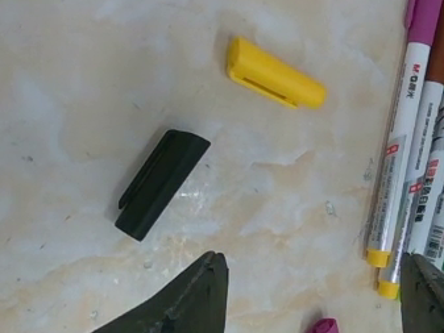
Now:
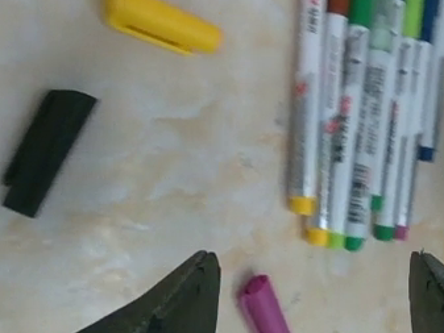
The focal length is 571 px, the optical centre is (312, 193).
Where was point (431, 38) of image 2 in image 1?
out of view
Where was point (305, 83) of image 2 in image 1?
[396, 143]
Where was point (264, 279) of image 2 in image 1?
[331, 322]
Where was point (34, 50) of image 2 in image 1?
[163, 93]
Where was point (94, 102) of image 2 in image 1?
[206, 143]
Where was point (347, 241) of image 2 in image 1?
hidden
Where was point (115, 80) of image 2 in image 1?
[226, 126]
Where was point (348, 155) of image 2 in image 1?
[428, 216]
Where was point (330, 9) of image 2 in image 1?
[428, 77]
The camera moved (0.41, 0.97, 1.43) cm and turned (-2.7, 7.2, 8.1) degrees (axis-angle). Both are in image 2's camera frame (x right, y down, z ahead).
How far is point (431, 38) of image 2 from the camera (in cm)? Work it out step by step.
Same point in image 1: out of view, so can't triangulate
Depth ≈ 28.9 cm
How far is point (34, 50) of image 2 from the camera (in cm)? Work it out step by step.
Same point in image 1: (163, 93)
Lens distortion: small
Without the rotation = (163, 93) rotated by (2.7, -7.2, -8.1) degrees = (66, 89)
Parallax in y = 89 - 50 = 39 px
Pixels from centre = 89 - 193 = -104 px
Depth = (focal length · move down - pixels from centre · move ahead) / parallax = (571 · 0.97 - (-104) · 1.43) / 39 = (553.87 - (-148.72)) / 39 = 702.59 / 39 = 18.0 cm
